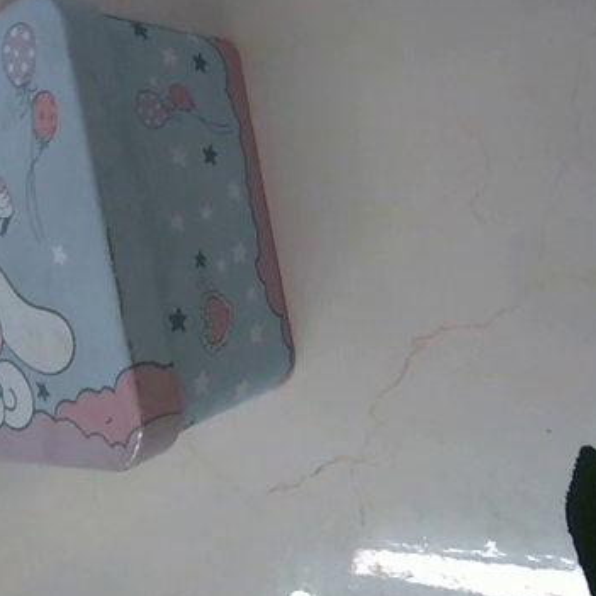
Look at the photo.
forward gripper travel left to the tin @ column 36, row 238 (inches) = 3.7
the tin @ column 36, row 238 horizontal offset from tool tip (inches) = 2.3 left
